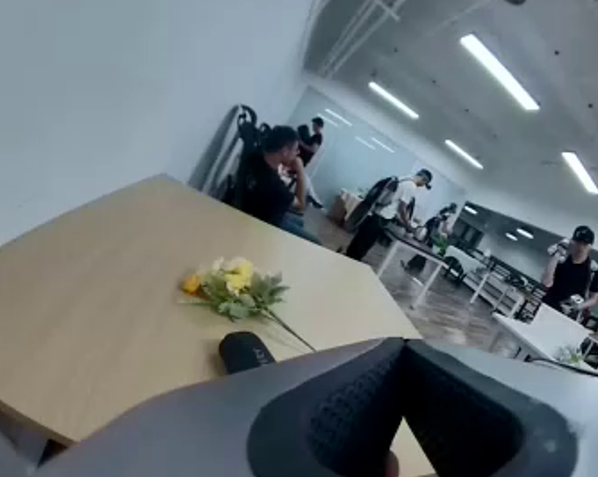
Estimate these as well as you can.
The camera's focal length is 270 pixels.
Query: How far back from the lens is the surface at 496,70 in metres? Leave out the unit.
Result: 1.90
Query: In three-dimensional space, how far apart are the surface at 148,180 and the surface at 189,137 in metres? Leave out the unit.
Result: 0.37
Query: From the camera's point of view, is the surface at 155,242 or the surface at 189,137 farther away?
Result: surface at 189,137
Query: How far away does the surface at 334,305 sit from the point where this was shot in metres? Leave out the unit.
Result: 0.80
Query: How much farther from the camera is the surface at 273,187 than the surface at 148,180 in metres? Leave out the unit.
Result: 0.65
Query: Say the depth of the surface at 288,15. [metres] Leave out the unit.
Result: 1.45
